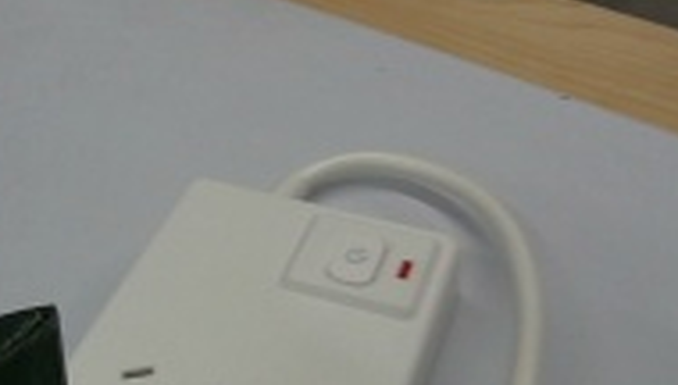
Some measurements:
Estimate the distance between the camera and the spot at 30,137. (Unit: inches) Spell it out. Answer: twelve inches
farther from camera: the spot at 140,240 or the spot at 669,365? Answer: the spot at 140,240
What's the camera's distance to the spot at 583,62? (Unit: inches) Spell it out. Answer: fourteen inches
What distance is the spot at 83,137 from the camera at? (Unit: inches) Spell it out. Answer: twelve inches
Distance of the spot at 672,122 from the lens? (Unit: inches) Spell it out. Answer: twelve inches
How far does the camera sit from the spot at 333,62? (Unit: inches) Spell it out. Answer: thirteen inches
